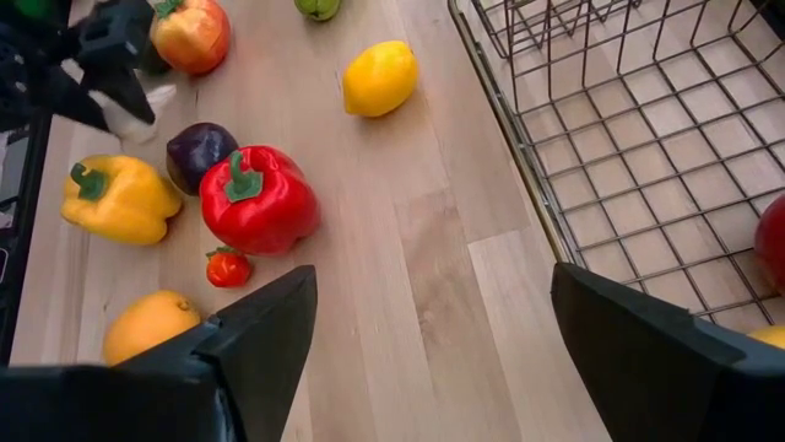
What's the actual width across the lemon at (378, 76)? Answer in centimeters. 5.9 cm.
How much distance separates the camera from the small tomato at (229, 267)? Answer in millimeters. 321 mm.
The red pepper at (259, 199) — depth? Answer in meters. 0.274 m.
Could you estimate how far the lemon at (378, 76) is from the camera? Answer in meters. 0.314 m.
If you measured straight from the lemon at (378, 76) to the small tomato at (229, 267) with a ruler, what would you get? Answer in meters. 0.193 m.
